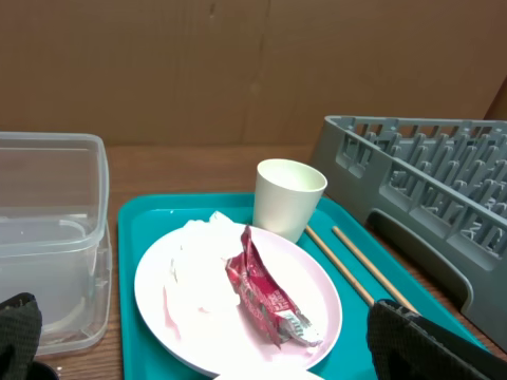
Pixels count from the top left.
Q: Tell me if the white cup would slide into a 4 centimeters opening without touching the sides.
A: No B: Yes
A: A
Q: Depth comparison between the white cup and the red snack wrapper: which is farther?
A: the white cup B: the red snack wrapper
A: A
